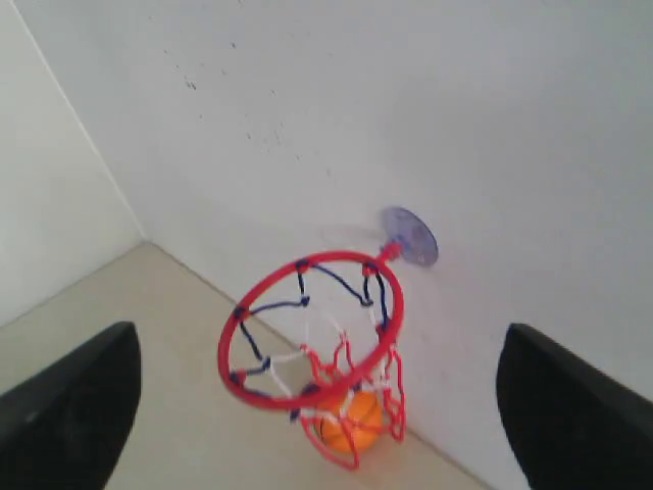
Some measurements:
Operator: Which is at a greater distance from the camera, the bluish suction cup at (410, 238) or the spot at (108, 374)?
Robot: the bluish suction cup at (410, 238)
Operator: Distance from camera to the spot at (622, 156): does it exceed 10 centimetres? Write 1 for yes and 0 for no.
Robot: 1
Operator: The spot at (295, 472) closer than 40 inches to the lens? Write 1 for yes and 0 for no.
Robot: 1
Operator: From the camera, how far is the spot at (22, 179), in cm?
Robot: roughly 81.3 centimetres
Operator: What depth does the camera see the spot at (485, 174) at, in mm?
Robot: roughly 212 millimetres
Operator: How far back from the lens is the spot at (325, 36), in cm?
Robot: roughly 24.3 centimetres
